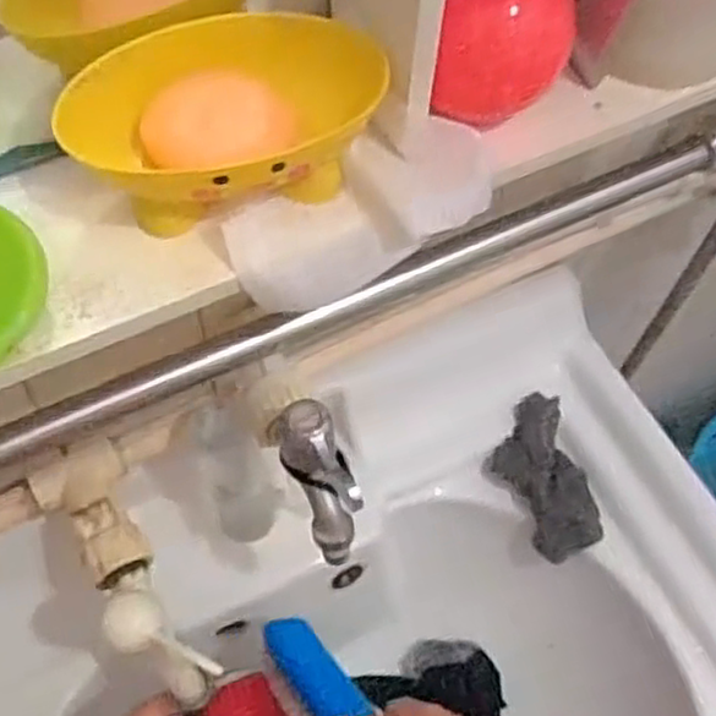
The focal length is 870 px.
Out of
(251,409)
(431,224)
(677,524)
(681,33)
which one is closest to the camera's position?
(431,224)

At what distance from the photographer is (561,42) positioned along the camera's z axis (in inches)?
14.01

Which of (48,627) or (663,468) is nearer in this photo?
(48,627)

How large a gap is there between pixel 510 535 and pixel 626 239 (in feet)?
1.11

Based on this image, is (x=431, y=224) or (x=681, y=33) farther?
(x=681, y=33)

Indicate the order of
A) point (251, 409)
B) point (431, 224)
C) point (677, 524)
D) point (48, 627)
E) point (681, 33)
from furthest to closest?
point (677, 524) → point (48, 627) → point (251, 409) → point (681, 33) → point (431, 224)

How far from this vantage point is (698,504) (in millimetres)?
644

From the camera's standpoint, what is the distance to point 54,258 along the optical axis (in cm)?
34.0

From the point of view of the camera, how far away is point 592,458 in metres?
0.68

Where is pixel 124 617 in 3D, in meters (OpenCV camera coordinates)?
(-0.119, 0.131, 0.439)

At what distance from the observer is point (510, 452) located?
0.67 meters

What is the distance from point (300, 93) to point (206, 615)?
403 mm

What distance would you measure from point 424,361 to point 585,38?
12.54 inches

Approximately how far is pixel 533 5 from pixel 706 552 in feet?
1.43

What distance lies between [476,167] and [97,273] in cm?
15.7

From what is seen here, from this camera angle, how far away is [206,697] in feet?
1.61

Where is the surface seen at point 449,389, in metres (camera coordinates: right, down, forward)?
(0.070, 0.024, 0.678)

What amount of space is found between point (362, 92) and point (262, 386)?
0.626 feet

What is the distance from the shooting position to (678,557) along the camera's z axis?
0.64 m

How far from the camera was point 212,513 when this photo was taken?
1.960 feet

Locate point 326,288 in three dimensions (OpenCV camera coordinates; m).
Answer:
(-0.013, -0.028, 0.348)

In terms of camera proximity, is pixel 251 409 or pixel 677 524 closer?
pixel 251 409

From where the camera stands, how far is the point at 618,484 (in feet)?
2.19
